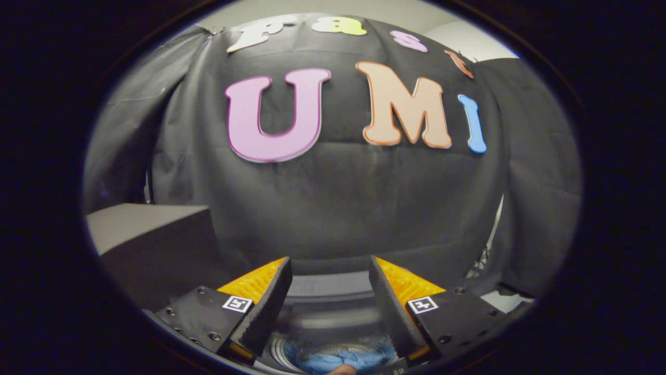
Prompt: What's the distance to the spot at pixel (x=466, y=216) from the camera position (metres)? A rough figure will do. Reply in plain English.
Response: The spot at pixel (x=466, y=216) has a depth from the camera of 0.33 metres.

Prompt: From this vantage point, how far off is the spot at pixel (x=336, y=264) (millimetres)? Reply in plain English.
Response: Relative to the camera, the spot at pixel (x=336, y=264) sits at a depth of 327 millimetres.

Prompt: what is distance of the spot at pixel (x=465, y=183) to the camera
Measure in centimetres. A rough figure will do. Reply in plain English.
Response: Measured from the camera, the spot at pixel (x=465, y=183) is 31 centimetres away.

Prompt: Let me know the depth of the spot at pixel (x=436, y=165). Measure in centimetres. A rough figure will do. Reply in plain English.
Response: In camera coordinates, the spot at pixel (x=436, y=165) has a depth of 30 centimetres.

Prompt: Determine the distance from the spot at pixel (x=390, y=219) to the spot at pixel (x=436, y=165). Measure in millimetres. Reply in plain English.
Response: As the crow flies, the spot at pixel (x=390, y=219) to the spot at pixel (x=436, y=165) is 159 millimetres.

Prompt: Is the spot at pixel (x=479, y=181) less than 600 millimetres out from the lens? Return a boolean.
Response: true

